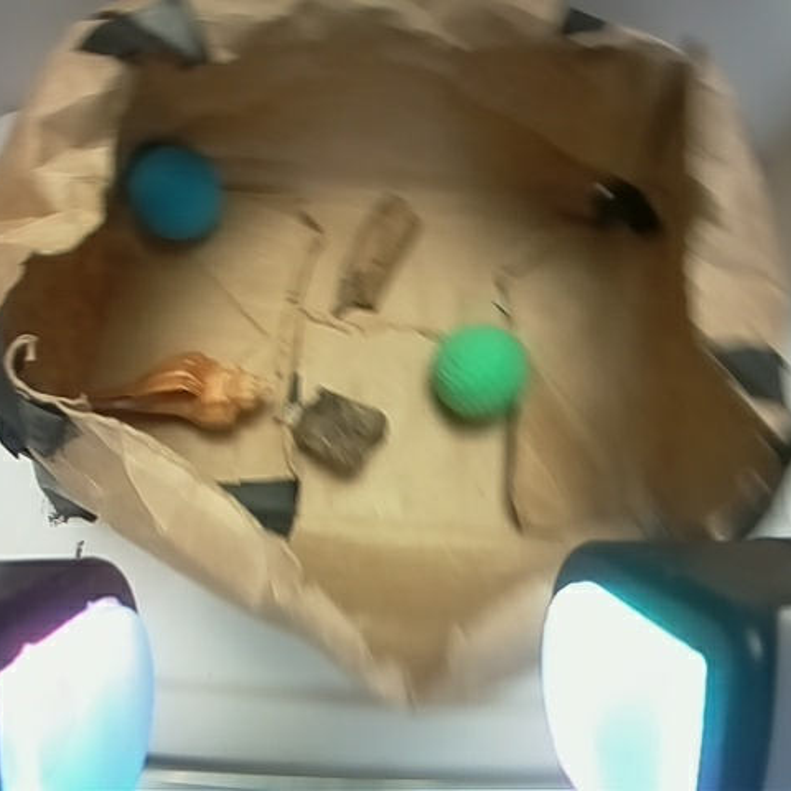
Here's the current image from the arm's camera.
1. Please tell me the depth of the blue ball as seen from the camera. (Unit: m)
roughly 0.232 m
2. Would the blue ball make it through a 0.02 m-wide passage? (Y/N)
N
